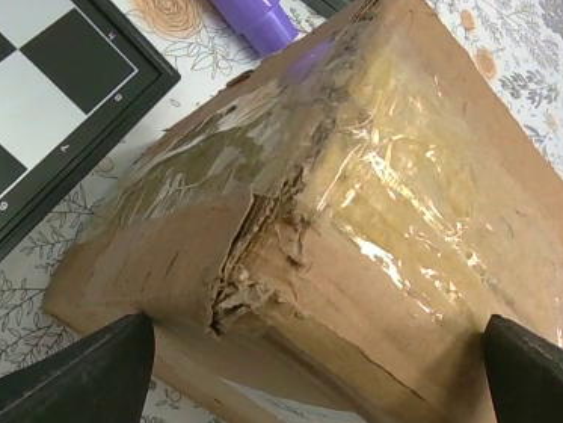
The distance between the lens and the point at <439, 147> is 5.6 in.
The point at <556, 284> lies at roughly 6.5 in from the camera.
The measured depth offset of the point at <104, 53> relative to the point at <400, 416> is 5.9 in.
